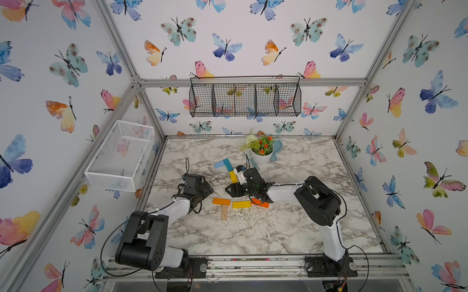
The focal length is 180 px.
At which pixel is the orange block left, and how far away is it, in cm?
(215, 200), 93.8 cm
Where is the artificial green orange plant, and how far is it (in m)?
(263, 146), 0.984 m
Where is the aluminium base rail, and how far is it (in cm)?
(331, 268), 65.2 cm
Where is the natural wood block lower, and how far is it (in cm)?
(224, 216), 88.3 cm
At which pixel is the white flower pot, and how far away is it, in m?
(262, 160), 1.036 m
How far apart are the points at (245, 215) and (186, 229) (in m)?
0.287
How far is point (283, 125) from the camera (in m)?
1.220
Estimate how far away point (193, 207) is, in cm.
68.2
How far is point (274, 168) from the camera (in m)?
1.080
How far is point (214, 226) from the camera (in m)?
0.869
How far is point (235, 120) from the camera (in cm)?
119.5
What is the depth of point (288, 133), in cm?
126.3
